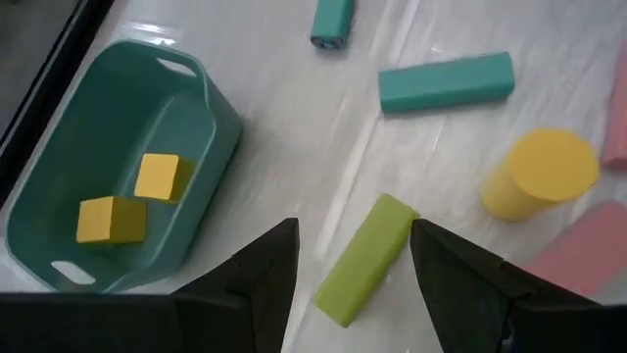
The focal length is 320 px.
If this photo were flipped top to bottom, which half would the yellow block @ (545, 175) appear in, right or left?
right

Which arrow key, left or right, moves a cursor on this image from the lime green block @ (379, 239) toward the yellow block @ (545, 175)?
right

